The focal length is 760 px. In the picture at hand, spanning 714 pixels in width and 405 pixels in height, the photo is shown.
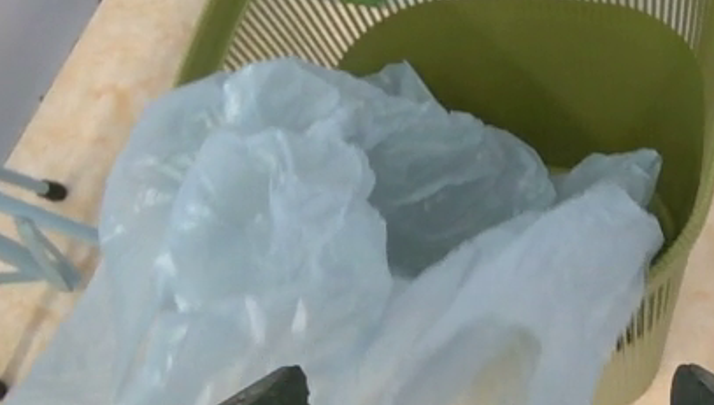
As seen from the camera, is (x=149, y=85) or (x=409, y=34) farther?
(x=149, y=85)

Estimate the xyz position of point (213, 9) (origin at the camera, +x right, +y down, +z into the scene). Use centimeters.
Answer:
(-6.6, -9.2, 39.5)

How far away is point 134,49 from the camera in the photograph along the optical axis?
33.90 inches

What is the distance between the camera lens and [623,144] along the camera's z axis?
1.725 feet

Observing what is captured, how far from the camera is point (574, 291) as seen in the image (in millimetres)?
205

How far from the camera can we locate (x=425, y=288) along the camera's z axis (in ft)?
0.692

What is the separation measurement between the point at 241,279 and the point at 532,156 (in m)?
0.264

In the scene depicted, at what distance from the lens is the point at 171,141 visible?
32.4 cm

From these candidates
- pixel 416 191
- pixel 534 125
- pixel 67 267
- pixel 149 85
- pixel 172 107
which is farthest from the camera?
pixel 149 85

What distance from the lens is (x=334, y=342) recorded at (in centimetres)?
19.7

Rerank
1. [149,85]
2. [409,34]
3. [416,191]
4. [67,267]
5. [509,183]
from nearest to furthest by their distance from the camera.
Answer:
[416,191] → [509,183] → [409,34] → [67,267] → [149,85]

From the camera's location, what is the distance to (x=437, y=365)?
0.189m

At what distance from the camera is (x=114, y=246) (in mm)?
306

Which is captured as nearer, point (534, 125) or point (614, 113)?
point (614, 113)

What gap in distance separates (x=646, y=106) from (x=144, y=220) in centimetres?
32.1

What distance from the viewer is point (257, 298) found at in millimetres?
209

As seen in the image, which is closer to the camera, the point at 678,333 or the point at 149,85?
the point at 678,333

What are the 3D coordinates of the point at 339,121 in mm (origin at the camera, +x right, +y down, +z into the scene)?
(-5, -30, 299)

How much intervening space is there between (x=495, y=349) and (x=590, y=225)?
0.198ft

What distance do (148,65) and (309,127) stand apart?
0.585 metres

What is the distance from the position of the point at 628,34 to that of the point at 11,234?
623 millimetres

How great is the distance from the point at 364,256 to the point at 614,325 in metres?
0.074

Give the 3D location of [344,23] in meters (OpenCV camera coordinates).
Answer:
(-0.004, -0.106, 0.473)
